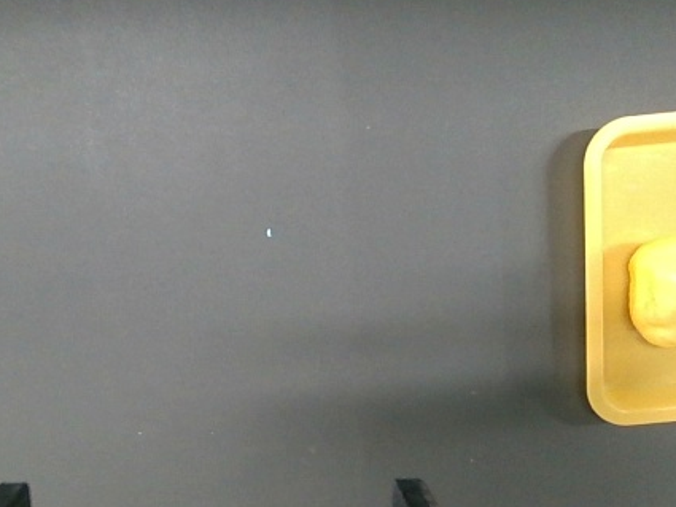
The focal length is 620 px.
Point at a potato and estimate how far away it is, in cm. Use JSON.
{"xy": [675, 291], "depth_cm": 50.3}
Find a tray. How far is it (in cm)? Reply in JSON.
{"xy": [608, 216], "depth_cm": 53.3}
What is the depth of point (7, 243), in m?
0.544
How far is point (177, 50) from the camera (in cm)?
51.8
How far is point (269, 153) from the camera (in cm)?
53.0
